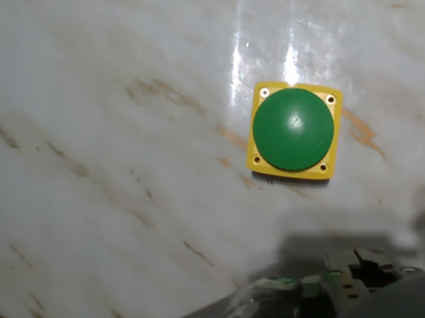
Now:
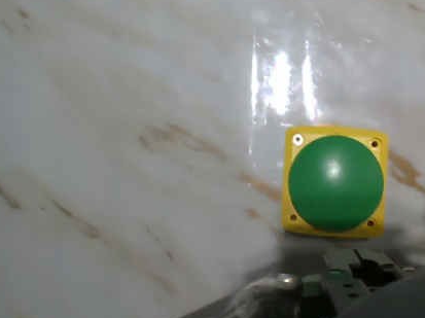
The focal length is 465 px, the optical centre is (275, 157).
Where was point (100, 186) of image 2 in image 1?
[90, 131]
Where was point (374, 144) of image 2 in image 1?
[330, 99]
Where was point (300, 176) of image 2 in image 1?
[263, 123]
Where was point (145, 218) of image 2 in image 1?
[129, 162]
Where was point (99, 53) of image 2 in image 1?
[94, 11]
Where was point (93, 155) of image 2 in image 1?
[85, 103]
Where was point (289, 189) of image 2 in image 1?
[253, 134]
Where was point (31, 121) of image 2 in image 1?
[30, 70]
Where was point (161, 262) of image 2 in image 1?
[141, 202]
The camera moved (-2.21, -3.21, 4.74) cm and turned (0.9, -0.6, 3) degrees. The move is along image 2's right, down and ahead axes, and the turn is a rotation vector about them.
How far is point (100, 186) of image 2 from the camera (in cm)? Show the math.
In image 1: (90, 131)
Lens distortion: small
With the camera's turn undone = (90, 131) rotated by (-0.9, 0.6, -3) degrees = (95, 148)
Parallax in y = 148 - 186 = -38 px
Pixels from centre = 148 - 157 = -9 px
Depth = (focal length · move down - pixels from centre · move ahead) / parallax = (465 · (-3.21) - (-9) · 4.74) / (-38) = (-1492.65 - (-42.66)) / (-38) = -1449.99 / (-38) = 38.2 cm
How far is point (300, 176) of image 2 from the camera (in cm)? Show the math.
In image 1: (263, 123)
Lens distortion: small
With the camera's turn undone = (263, 123) rotated by (-0.9, 0.6, -3) degrees = (266, 131)
Parallax in y = 131 - 176 = -45 px
Pixels from centre = 131 - 157 = -26 px
Depth = (focal length · move down - pixels from centre · move ahead) / parallax = (465 · (-3.21) - (-26) · 4.74) / (-45) = (-1492.65 - (-123.24)) / (-45) = -1369.41 / (-45) = 30.4 cm
